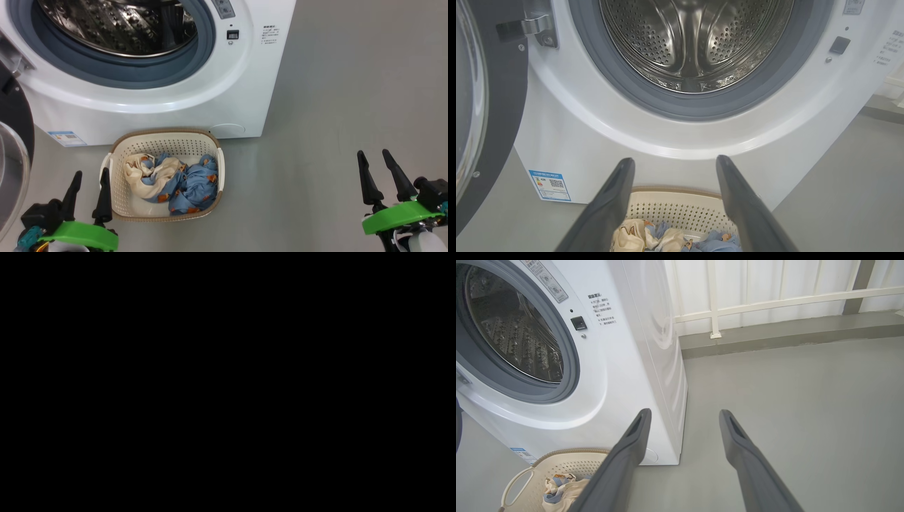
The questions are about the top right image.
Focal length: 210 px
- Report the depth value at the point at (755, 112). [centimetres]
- 35.5 centimetres.
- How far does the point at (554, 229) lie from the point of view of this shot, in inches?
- 18.1 inches.
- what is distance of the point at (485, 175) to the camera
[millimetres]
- 225 millimetres.
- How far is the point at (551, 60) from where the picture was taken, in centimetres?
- 27.5 centimetres.
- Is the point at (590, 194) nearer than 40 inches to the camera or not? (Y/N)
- Y.
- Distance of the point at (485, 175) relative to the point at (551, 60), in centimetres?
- 15.7 centimetres.
